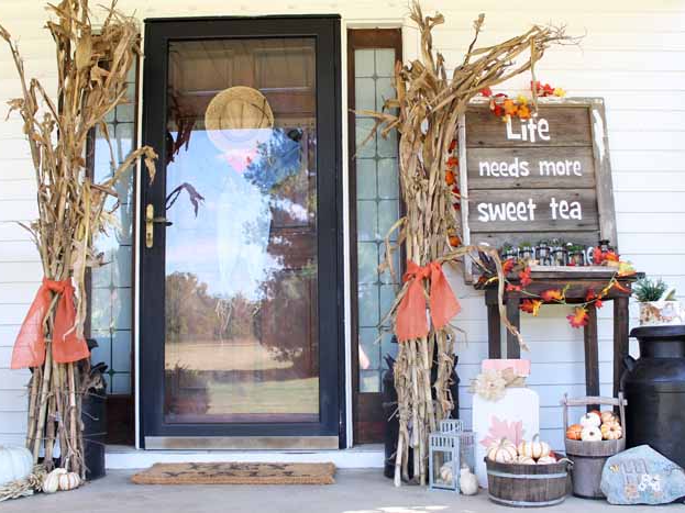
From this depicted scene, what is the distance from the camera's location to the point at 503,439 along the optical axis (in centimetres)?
327

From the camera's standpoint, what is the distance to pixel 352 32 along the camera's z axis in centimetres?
438

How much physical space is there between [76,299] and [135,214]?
25.9 inches

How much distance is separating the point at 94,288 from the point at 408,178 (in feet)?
5.94

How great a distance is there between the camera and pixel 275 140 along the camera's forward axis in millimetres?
4294

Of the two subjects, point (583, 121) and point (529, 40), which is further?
point (583, 121)

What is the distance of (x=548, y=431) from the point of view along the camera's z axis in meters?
4.08

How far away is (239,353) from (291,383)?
12.8 inches

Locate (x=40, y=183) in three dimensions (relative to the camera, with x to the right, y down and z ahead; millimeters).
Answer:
(-1395, -335, 3665)

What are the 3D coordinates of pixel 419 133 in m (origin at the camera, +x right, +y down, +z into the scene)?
(0.36, -0.57, 3.70)

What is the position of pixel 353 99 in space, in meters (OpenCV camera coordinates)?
(0.06, -0.85, 4.32)

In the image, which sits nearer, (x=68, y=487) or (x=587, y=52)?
(x=68, y=487)

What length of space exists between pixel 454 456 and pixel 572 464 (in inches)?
18.9

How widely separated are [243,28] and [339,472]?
2.37m

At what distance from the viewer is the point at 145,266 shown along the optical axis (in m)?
4.13

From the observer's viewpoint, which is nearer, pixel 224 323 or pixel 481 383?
pixel 481 383

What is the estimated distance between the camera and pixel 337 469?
3904 mm

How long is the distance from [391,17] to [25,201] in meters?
2.20

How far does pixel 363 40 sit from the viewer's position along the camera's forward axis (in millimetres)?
4384

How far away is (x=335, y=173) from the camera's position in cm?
420

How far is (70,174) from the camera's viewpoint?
145 inches
